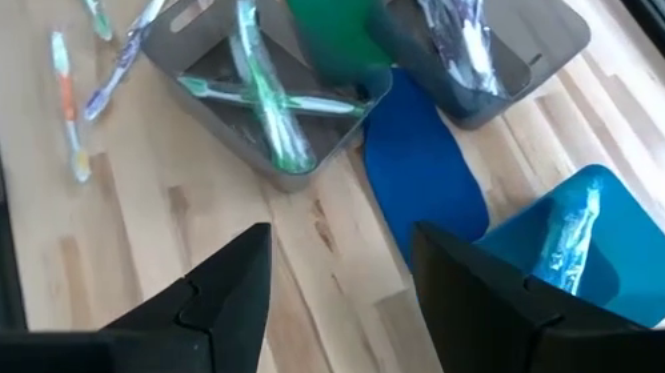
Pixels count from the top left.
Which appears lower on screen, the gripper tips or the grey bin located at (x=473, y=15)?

The gripper tips are lower in the image.

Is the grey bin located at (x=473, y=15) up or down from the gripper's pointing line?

Move up.

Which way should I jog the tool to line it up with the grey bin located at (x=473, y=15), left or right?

From what I can see, right.

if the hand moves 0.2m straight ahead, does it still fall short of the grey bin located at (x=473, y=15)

yep

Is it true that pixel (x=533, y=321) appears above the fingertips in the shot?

Nope.

